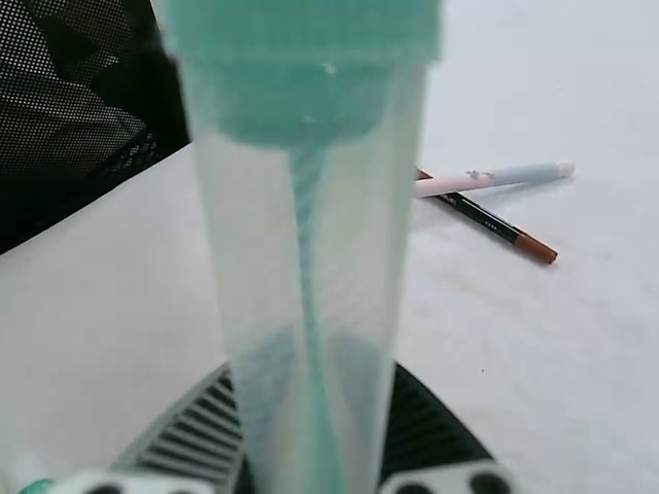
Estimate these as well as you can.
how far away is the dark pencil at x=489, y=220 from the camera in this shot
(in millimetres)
approx. 309 millimetres
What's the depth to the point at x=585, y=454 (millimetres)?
approx. 210 millimetres
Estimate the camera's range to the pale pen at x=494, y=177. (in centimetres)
approx. 33 centimetres
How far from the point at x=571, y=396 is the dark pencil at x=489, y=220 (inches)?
approx. 5 inches
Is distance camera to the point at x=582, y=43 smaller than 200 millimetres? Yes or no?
no
